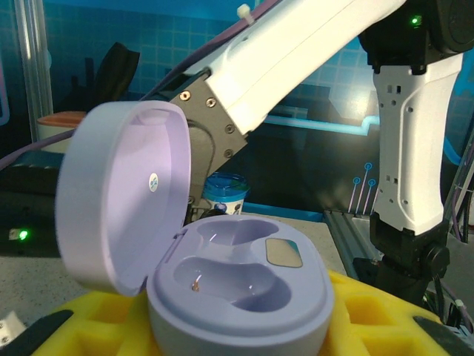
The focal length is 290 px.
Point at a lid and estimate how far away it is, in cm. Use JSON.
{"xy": [122, 196], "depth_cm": 6.6}
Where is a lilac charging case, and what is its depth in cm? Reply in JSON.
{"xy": [237, 290], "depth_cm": 6.0}
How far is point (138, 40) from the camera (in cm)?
64.8
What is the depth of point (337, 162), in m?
0.680
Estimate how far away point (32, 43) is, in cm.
65.1
